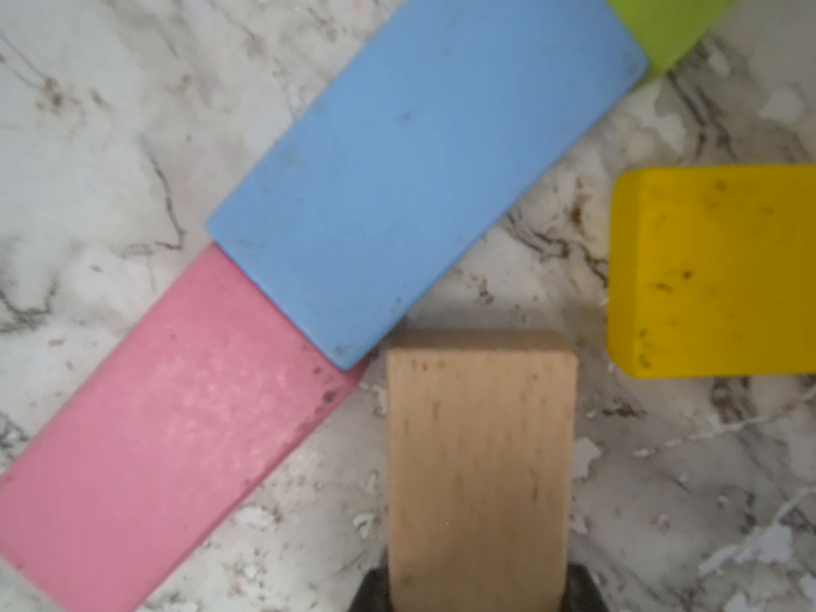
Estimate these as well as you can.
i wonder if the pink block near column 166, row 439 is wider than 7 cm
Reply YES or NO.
NO
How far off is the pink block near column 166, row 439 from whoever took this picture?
7.6 cm
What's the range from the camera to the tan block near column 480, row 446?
7.6 cm
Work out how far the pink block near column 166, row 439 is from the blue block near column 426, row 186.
5.3 cm
